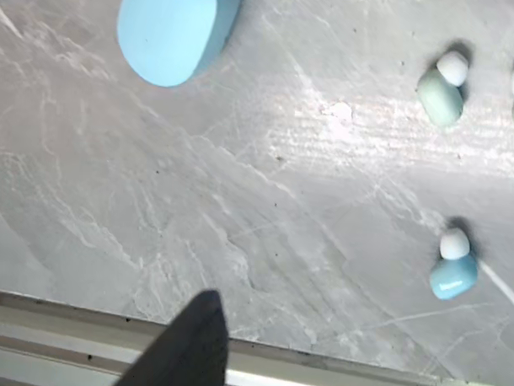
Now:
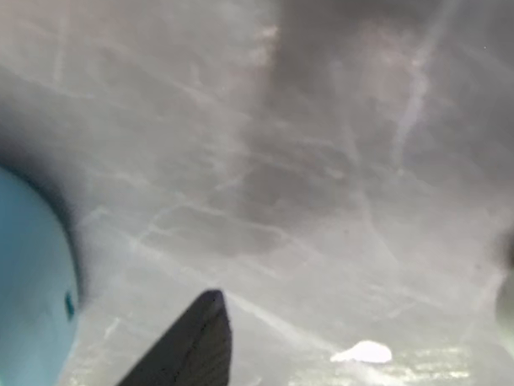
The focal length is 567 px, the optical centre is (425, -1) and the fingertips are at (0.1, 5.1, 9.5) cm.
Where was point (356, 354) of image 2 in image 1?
[336, 110]
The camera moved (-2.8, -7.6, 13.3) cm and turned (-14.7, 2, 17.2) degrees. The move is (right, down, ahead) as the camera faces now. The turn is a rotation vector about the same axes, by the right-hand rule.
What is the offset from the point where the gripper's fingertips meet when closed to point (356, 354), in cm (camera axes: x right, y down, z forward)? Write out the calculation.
Match in image 1: (336, 110)
Lens distortion: small
Corrected for the turn = (336, 110) rotated by (14.7, -2, -17.2) degrees = (333, -11)
Shift in y = -11 − 354 = -365 px
Pixels from centre = -11 − (-1) = -10 px
Depth = (focal length × move down − pixels from centre × move ahead) / shift = (567 × (-7.6) − (-10) × 13.3) / (-365) = (-4309.2 − (-133)) / (-365) = -4176.2 / (-365) = 11.4 cm
Right of the camera ≈ -1.4 cm
Down from the camera ≈ 6.6 cm
From the fingertips = (right, down, depth) − fingertips = (-1.4, 6.6, 11.4) − (0.1, 5.1, 9.5) = (-1.5, 1.5, 1.9) cm
Would closing now pinch that exact spot? no
